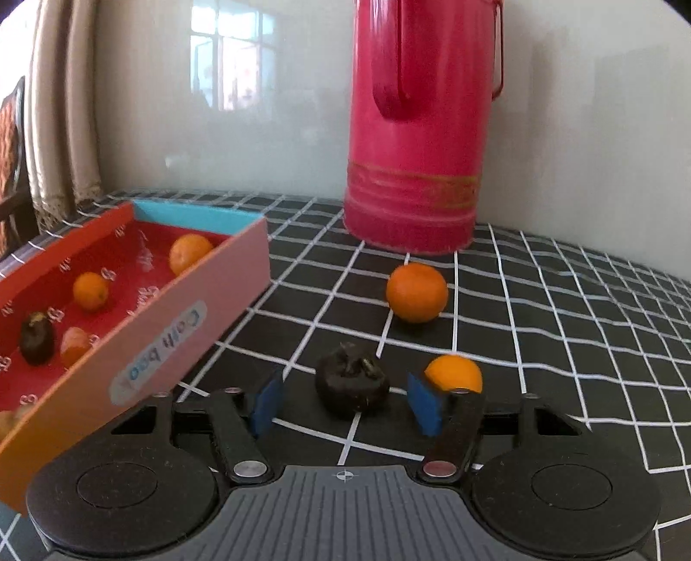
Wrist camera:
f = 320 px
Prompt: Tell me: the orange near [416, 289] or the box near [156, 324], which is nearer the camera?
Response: The box.

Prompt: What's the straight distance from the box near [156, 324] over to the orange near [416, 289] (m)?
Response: 0.151m.

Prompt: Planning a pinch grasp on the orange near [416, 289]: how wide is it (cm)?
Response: 4.1cm.

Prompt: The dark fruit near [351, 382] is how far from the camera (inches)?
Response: 5.9in.

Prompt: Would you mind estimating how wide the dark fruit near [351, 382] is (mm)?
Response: 33mm.

